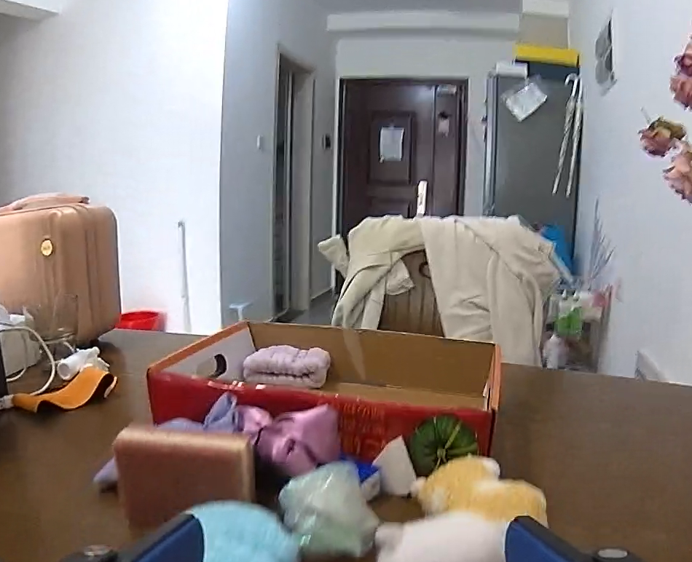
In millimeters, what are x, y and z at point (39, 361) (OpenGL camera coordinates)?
(-449, -98, -700)

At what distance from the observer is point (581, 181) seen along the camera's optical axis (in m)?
2.691

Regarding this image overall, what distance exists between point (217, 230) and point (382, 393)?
96.86 inches

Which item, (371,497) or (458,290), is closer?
(371,497)

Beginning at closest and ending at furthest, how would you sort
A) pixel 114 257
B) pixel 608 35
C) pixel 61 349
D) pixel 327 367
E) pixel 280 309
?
pixel 327 367 < pixel 61 349 < pixel 114 257 < pixel 608 35 < pixel 280 309

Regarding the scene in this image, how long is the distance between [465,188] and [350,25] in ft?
5.684

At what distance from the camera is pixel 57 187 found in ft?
10.347

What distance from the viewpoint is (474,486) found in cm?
31.4

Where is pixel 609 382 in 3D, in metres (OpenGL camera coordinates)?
(0.363, -0.127, -0.677)

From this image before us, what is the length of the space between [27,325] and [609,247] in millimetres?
1995

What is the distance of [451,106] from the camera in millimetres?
4496

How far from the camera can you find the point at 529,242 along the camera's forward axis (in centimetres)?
118.3

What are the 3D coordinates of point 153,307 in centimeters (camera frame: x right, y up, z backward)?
(-114.4, -12.7, -309.8)

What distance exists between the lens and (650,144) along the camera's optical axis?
28.45 inches

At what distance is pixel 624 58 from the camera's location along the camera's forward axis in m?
1.729

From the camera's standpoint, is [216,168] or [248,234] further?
[248,234]

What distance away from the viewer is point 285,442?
357 millimetres

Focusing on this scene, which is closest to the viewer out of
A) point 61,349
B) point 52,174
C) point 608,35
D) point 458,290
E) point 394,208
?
point 61,349

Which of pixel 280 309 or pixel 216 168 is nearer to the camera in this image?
pixel 216 168

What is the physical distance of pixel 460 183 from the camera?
4571 millimetres

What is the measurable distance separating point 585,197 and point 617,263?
33.24 inches

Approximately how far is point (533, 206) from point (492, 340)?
6.474 ft

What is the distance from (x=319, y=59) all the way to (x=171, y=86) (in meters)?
1.782
